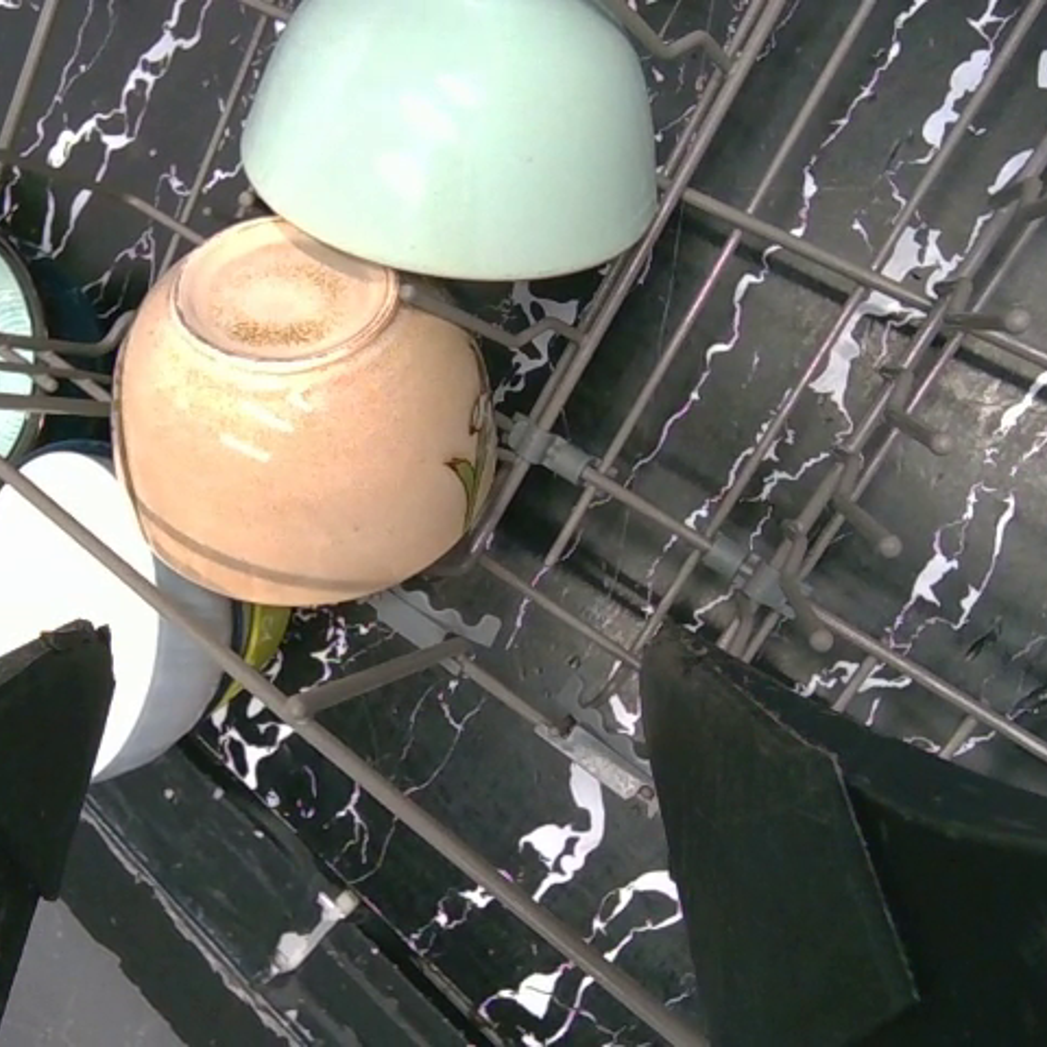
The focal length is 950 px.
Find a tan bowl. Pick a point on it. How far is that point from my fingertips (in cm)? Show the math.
Where the fingertips would meet: at (368, 645), depth ≈ 14.9 cm
Tan bowl: at (304, 413), depth ≈ 23.0 cm
Ahead = object depth − fingertip depth = 23.0 − 14.9 = 8.1 cm
Right of the fingertips ≈ -2.0 cm
Down from the fingertips ≈ -4.7 cm
Straight-line distance = √(ahead² + right² + down²) = √(8.1² + (-2.0)² + (-4.7)²) = 9.6 cm
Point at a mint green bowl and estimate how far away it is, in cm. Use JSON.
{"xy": [452, 125], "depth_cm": 22.4}
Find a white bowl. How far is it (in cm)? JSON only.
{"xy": [40, 587], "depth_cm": 34.2}
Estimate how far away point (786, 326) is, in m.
0.31
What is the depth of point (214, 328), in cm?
23.9
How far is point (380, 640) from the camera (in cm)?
38.8
